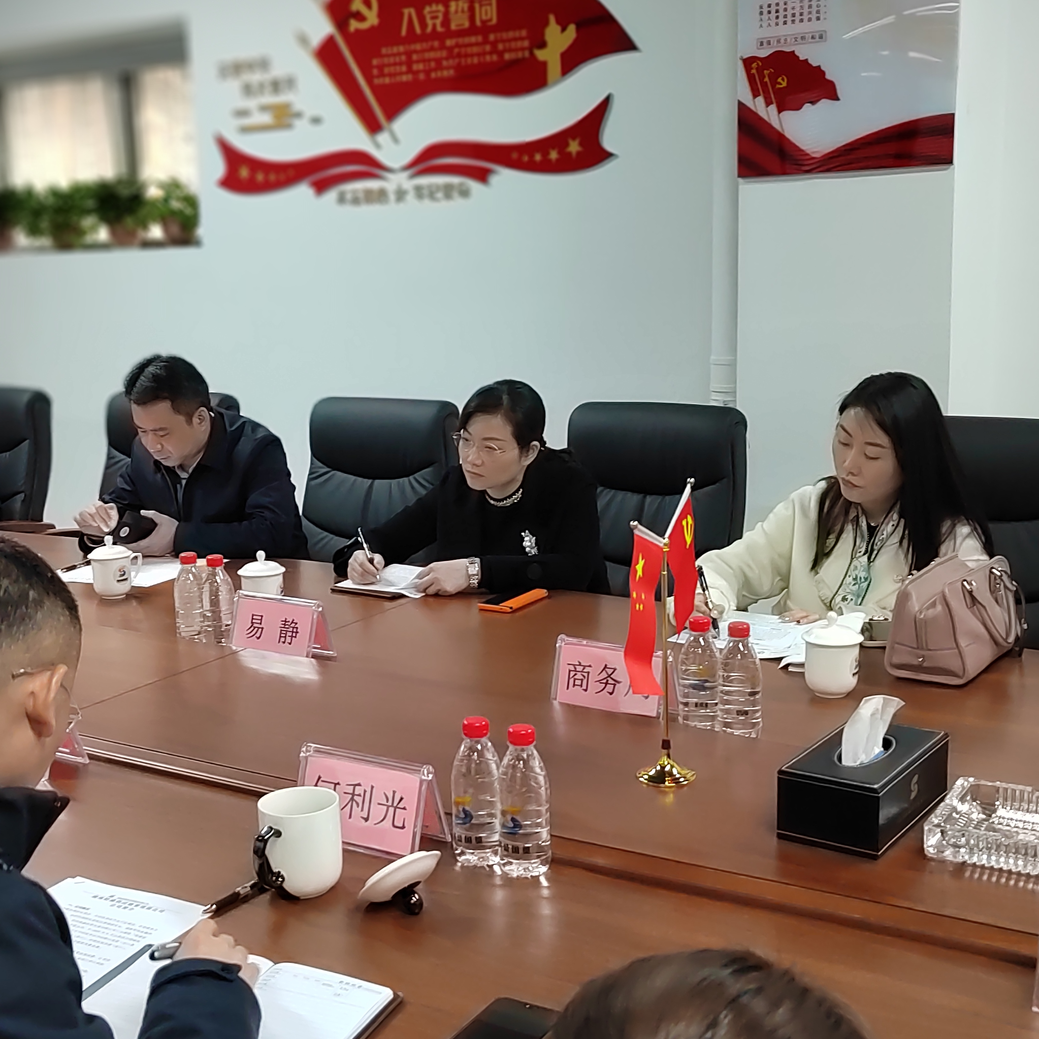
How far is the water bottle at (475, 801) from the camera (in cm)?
165.8
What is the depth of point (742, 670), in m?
2.080
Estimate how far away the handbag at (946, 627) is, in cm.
226.3
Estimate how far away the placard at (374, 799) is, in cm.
173.6
